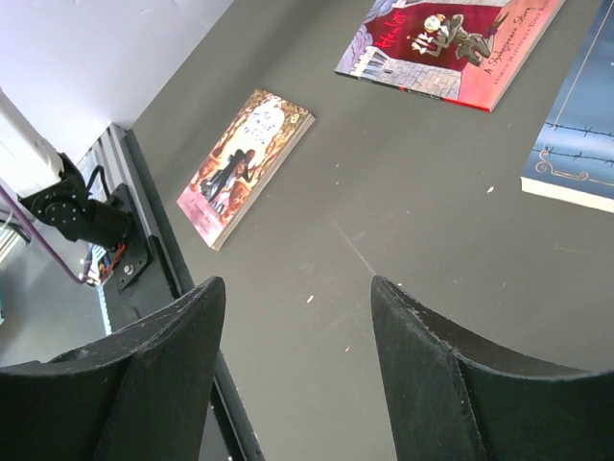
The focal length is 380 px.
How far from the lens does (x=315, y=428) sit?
1.046ft

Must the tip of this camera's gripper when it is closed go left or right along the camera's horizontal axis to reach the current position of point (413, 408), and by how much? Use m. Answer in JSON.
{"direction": "right", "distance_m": 0.030}

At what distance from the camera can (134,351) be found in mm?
76

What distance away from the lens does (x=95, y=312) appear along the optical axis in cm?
55.6

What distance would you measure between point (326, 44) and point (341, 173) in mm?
195

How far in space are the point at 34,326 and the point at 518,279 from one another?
744mm

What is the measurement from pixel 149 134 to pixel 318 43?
35.4cm

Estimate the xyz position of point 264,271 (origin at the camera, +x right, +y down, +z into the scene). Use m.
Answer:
(-0.046, 0.041, 0.408)

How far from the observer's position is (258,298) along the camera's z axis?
400mm

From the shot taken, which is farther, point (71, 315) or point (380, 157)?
point (71, 315)

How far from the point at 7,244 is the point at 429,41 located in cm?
93.2

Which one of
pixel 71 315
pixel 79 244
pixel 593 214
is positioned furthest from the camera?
pixel 79 244

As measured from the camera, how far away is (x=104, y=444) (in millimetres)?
61

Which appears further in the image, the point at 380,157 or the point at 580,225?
the point at 380,157

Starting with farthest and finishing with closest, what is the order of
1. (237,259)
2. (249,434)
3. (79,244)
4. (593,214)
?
(79,244), (237,259), (249,434), (593,214)

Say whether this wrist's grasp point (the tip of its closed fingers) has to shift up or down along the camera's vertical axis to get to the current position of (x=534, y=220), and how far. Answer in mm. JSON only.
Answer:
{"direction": "up", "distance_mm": 30}

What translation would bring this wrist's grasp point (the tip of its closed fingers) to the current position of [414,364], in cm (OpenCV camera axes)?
(3.0, 1.2, -5.7)

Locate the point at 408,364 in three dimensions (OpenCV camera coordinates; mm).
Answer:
(26, 34, 98)

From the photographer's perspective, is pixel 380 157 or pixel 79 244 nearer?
pixel 380 157

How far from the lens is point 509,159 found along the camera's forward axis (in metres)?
0.303

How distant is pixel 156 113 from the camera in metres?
0.677

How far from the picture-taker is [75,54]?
0.662 meters

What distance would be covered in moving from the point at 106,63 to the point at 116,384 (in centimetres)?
79.9

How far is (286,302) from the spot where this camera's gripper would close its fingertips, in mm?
235

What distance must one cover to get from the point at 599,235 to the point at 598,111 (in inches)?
3.43

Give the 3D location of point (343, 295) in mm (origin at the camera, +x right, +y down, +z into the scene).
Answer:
(34, 56, 345)

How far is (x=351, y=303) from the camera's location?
33.9 centimetres
